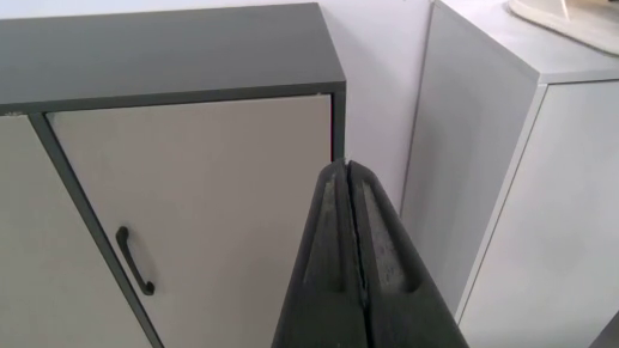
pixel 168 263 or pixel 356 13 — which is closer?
pixel 168 263

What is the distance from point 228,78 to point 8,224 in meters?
0.26

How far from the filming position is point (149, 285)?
43.0 cm

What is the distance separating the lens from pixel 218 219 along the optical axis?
14.85 inches

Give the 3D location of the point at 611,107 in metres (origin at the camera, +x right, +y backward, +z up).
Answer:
(0.254, -0.333, 0.057)

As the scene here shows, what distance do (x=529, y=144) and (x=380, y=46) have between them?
0.908 ft

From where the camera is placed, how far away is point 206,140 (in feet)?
1.07

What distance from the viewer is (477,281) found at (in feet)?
1.60

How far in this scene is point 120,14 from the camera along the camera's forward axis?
48.3 cm

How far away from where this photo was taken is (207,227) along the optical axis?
0.38 metres

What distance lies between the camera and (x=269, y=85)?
0.993 ft

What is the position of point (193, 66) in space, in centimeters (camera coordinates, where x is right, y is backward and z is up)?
(-9.8, -33.7, 9.0)

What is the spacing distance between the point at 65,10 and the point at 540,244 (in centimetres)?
63.9

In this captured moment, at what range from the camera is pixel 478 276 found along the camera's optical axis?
483mm

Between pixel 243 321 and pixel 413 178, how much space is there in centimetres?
36.8

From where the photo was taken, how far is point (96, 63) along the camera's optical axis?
0.35 meters

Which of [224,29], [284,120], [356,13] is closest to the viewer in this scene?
[284,120]

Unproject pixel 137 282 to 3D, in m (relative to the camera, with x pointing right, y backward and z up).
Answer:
(-0.185, -0.420, -0.117)

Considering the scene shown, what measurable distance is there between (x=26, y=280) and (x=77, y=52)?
0.25 meters

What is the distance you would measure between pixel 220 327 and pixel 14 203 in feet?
0.86

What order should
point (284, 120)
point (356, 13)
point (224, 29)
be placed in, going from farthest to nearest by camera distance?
point (356, 13)
point (224, 29)
point (284, 120)

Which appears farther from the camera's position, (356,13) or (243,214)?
(356,13)
